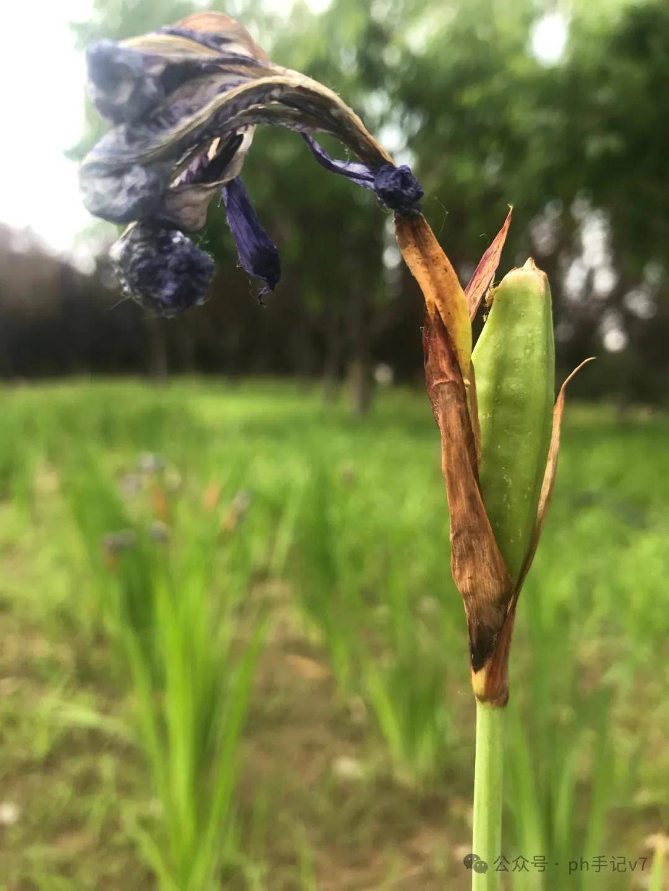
1. What's the biggest dimension of the dried leaf sheath at [466, 499]?
around 42 millimetres
2. Could you tell me the width of the wilted purple iris flower at [205, 152]?
around 34 millimetres
3. The green seed pod length?
around 39 millimetres
4. How much is the width of the green seed pod?
around 9 millimetres
5. Depth of the dried leaf sheath at [466, 499] from the viewer?
around 131 millimetres
